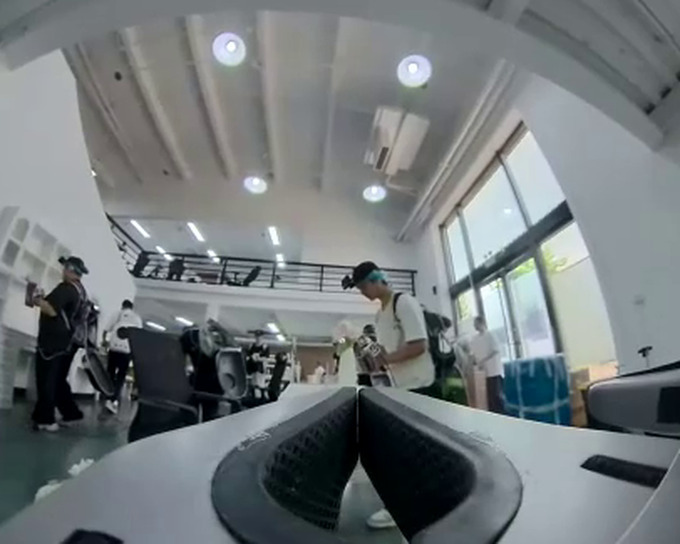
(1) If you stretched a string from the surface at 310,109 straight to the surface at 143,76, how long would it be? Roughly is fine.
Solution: 3.3 meters
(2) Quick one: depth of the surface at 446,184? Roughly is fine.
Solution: 4.8 meters
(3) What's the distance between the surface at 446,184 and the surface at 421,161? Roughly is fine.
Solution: 0.8 meters
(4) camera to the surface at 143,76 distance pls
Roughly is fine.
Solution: 3.2 meters
